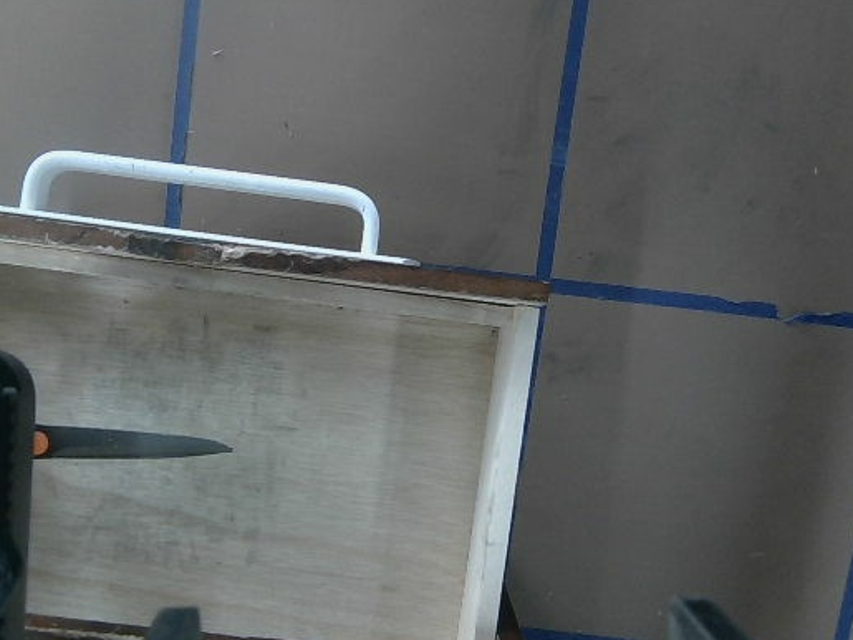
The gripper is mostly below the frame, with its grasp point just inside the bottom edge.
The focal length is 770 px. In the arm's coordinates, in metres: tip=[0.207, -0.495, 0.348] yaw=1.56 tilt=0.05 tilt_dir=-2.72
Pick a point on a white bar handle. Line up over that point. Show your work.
White bar handle: pixel (55, 163)
Where the gripper would land: (410, 428)
Offset right in the image: about -0.159 m
Offset up in the image: about 0.130 m
Image right, in the arm's axes = (cos(yaw), sin(yaw)) = (cos(1.56), sin(1.56)) = (0.011, 1.000)
Image up, in the arm's axes = (-sin(yaw), cos(yaw)) = (-1.000, 0.011)
Move = offset right * image right + offset up * image up = -0.159 * (0.011, 1.000) + 0.130 * (-1.000, 0.011) = (-0.132, -0.158) m
New position = tip + move = (0.207, -0.495) + (-0.132, -0.158) = (0.075, -0.653) m
Length of the move = sqrt((-0.132)^2 + (-0.158)^2) = 0.206 m
Lined up before the move (within 0.02 m)? 0.206 >= 0.02, so no
